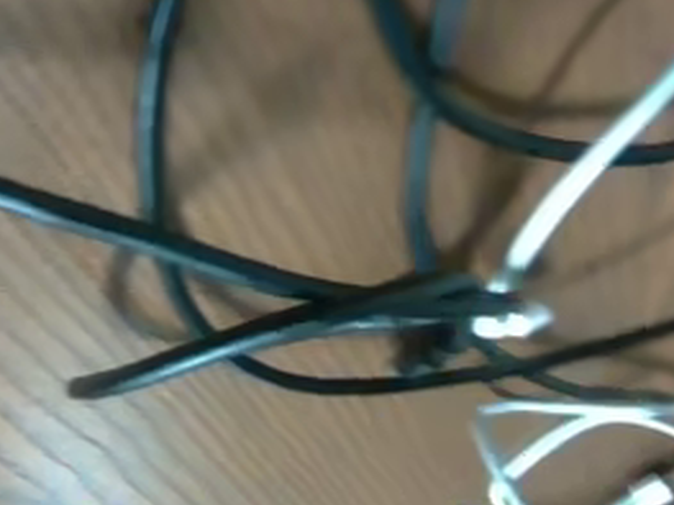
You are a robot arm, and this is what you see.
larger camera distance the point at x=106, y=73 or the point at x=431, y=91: The point at x=431, y=91.
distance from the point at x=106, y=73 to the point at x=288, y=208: 0.05 m.
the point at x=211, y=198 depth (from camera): 0.16 m.
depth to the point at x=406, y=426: 0.28 m.
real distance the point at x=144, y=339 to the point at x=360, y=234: 0.06 m.
